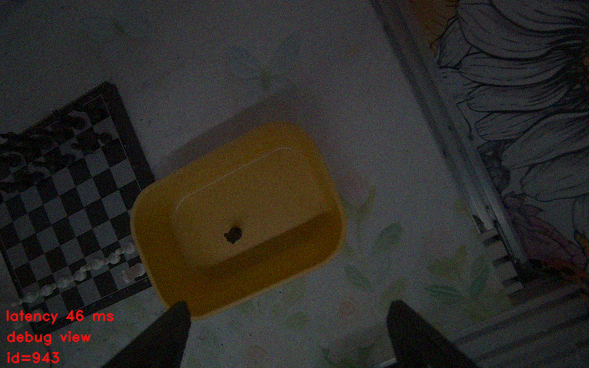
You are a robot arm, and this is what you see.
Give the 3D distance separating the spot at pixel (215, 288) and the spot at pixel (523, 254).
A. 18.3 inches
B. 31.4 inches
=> A
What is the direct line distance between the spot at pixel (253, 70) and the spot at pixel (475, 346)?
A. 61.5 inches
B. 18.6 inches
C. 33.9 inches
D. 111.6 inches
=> B
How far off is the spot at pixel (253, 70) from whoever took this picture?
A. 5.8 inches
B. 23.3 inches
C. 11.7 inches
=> C
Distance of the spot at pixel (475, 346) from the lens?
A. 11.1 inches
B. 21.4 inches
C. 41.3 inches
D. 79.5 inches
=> A
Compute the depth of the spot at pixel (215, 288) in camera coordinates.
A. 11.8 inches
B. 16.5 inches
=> A
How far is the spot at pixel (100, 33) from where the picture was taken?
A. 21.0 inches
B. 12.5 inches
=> B
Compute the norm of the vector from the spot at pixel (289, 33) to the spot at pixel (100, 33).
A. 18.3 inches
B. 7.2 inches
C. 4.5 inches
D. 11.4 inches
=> D
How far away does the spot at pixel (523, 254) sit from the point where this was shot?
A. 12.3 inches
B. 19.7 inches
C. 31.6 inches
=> A
